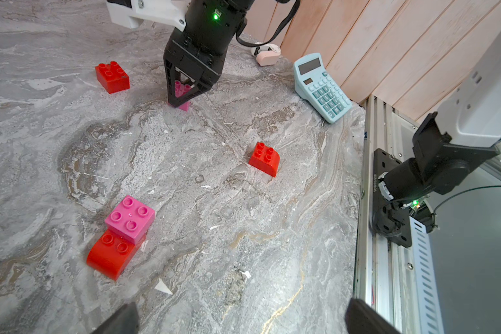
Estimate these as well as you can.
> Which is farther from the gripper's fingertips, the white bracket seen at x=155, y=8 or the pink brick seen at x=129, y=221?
The white bracket
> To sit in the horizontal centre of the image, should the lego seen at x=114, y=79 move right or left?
Right
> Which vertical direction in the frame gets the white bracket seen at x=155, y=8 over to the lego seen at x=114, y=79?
Down
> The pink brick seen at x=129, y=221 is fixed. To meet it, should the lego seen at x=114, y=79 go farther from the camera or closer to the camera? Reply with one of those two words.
Closer
